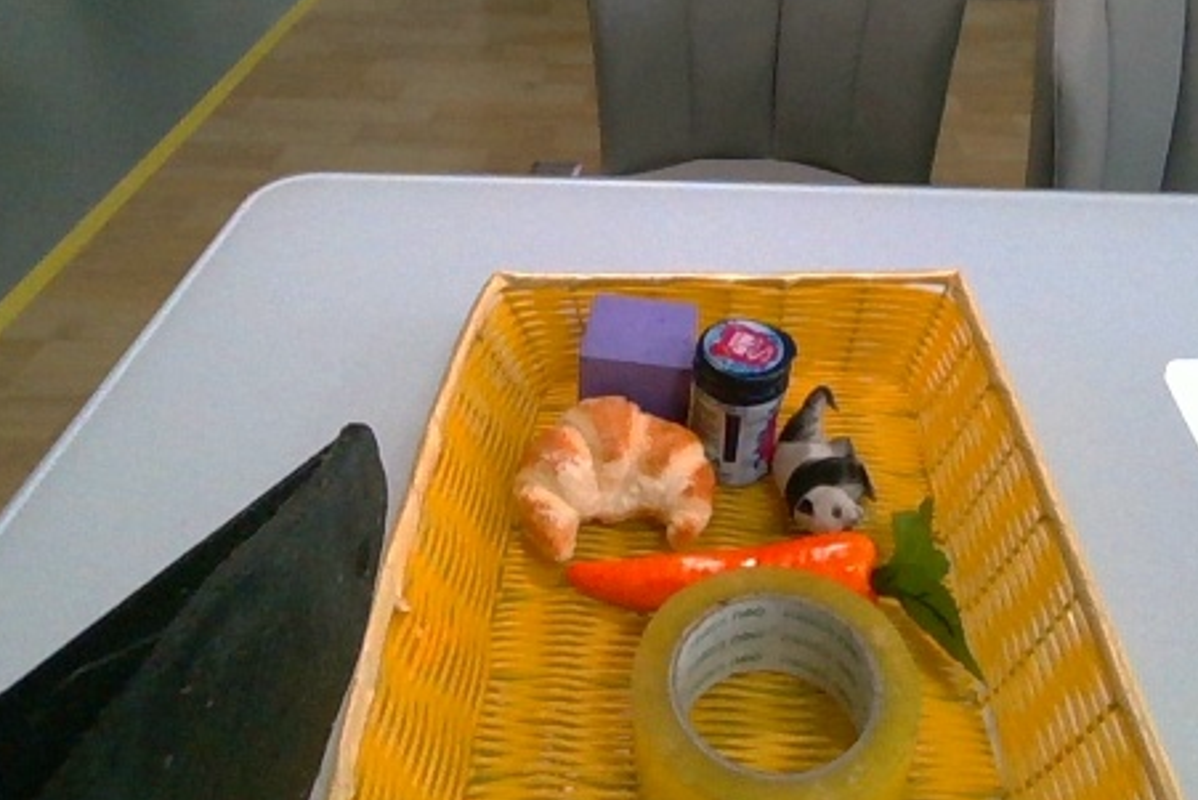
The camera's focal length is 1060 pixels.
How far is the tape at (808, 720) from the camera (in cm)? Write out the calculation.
Actual size ~ 10.3 cm
Edges: (636, 720), (917, 720)
Size in the image = 917 - 636 = 281 px
Depth = focal length * actual size / size in the image = 1060 * 10.3 / 281 = 38.9 cm
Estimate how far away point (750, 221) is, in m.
0.811
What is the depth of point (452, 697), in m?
0.423
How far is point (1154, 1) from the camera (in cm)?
111.3
